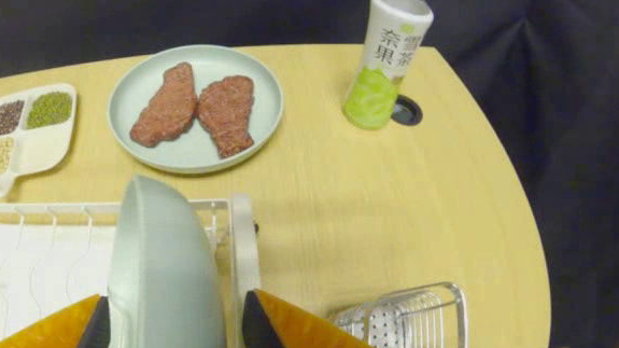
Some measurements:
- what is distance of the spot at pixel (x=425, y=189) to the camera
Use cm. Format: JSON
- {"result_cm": 41.8}
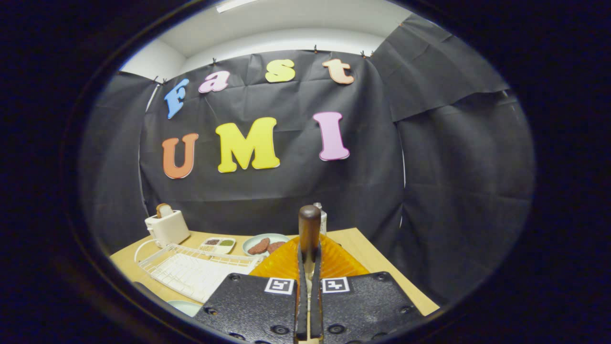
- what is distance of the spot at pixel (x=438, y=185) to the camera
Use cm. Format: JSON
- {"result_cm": 56.0}
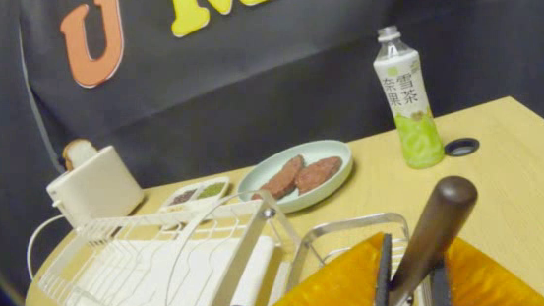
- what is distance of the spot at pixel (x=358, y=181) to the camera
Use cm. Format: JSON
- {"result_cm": 46.1}
